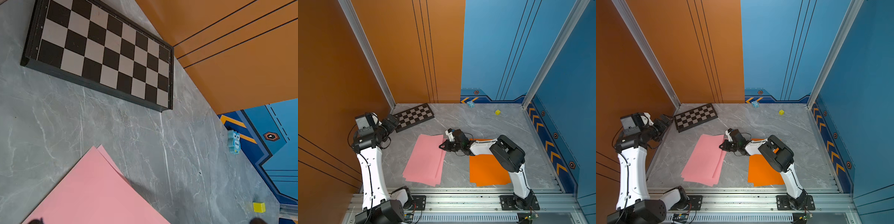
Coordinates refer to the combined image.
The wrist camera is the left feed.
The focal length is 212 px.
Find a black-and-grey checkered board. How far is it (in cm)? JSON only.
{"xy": [104, 45], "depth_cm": 40.2}
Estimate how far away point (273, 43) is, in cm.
48.7
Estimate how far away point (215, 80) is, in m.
0.63
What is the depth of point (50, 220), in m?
0.33
